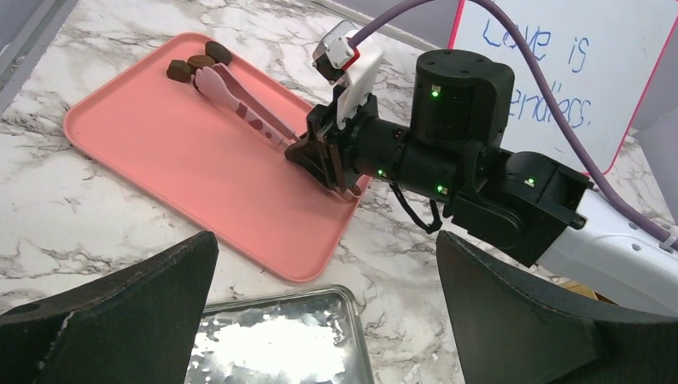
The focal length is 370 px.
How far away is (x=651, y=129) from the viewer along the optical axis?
0.868m

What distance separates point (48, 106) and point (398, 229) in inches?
16.15

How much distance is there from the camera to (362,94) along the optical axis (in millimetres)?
333

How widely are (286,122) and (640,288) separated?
1.291 feet

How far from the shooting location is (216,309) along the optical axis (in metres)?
0.350

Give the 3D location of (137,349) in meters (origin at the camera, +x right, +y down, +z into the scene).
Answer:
(-0.050, 0.039, 0.091)

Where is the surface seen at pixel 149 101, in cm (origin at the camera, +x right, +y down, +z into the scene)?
(-21.5, -10.3, 42.1)

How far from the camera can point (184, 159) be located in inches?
15.99

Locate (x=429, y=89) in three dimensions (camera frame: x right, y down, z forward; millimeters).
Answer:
(66, -76, 270)

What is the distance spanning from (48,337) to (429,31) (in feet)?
2.442

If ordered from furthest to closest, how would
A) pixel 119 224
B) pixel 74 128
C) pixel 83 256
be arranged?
1. pixel 74 128
2. pixel 119 224
3. pixel 83 256

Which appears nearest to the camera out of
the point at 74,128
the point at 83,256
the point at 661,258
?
the point at 661,258

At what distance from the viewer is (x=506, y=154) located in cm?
31.3

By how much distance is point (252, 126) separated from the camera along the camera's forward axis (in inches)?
17.69

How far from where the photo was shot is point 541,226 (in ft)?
0.865

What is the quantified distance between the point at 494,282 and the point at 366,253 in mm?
352

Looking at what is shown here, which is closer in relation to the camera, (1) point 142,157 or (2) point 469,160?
(2) point 469,160

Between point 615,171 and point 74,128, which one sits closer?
point 74,128

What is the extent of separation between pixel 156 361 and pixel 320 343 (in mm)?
292

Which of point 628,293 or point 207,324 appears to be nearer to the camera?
point 628,293

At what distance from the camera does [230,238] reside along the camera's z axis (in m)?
0.384

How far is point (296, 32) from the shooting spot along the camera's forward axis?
573mm

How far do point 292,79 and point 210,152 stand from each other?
0.173m
